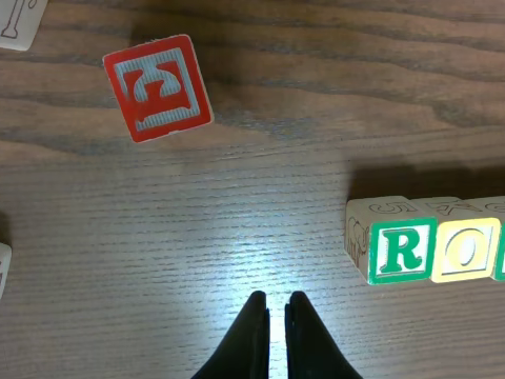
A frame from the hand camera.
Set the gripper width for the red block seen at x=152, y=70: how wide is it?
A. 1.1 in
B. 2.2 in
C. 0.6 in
A
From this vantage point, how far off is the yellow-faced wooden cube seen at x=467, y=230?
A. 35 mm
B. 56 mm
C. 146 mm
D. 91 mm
C
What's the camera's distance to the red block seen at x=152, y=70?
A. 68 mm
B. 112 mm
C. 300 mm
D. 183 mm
B
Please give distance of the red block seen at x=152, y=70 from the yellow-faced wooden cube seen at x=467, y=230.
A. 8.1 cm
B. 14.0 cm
B
